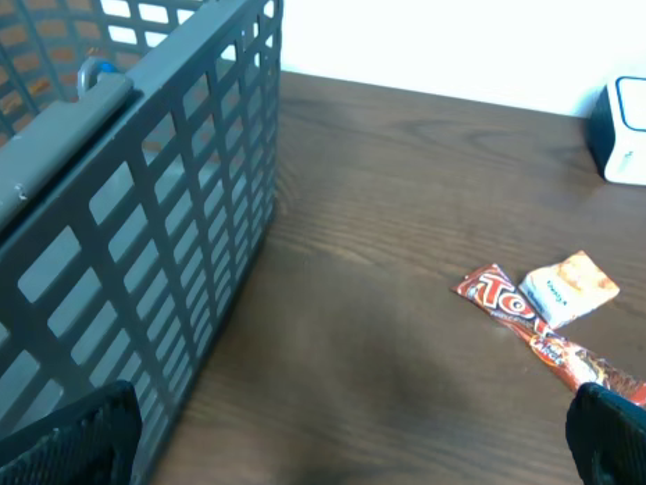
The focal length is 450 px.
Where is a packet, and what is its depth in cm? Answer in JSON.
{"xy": [567, 288], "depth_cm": 40.5}
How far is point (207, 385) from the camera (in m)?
0.36
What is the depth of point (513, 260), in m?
0.47
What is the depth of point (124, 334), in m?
0.21
